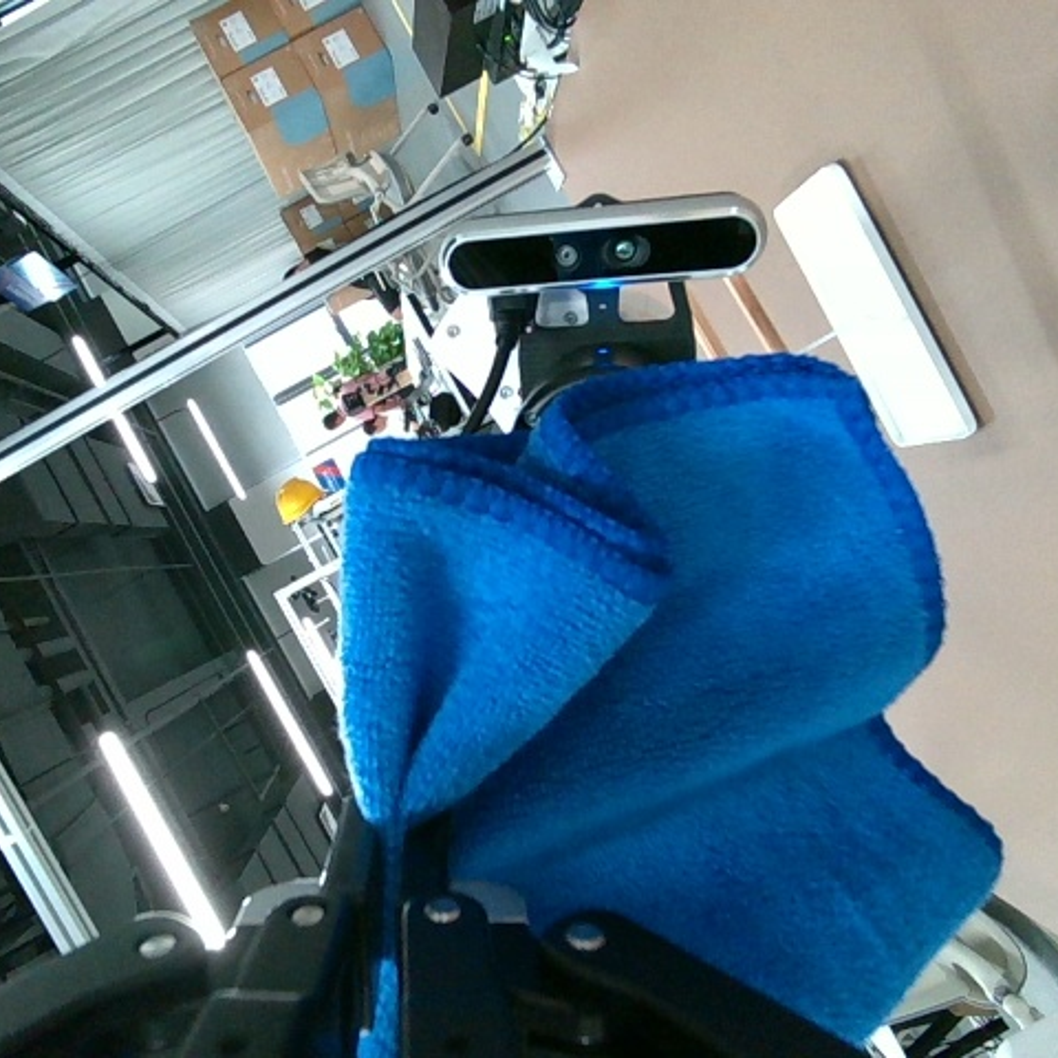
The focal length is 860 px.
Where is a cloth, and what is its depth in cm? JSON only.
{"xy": [640, 622], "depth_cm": 14.4}
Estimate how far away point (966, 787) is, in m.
1.022
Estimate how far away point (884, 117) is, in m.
0.599
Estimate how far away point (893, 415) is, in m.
0.756
